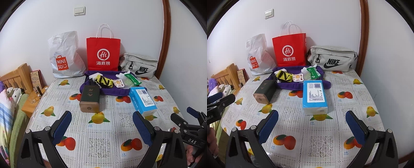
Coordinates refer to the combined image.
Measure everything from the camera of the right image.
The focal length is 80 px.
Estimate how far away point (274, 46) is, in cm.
48.2
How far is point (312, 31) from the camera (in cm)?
51.7
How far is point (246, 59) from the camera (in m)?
0.625
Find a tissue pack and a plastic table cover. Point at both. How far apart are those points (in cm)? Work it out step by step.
Tissue pack: at (314, 96), depth ≈ 30.6 cm
Plastic table cover: at (342, 152), depth ≈ 18.0 cm
Gap in the image plane ≈ 19.9 cm
Depth gap = 30.6 - 18.0 = 12.6 cm
Straight-line distance = √(gap in the image plane² + depth gap²) = √(19.9² + 12.6²) = 23.6 cm
